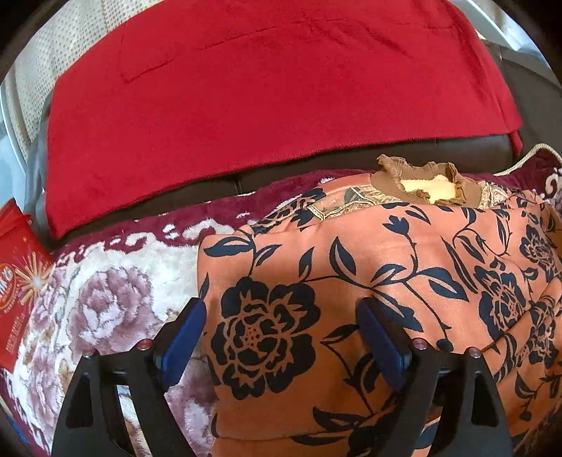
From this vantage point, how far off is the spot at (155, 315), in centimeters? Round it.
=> 18
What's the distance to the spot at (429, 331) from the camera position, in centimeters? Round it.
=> 9
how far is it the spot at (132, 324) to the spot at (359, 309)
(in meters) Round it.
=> 0.20
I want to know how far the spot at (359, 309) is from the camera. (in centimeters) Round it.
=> 10
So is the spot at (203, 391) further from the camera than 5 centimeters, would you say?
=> Yes.
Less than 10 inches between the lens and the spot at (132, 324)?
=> Yes.
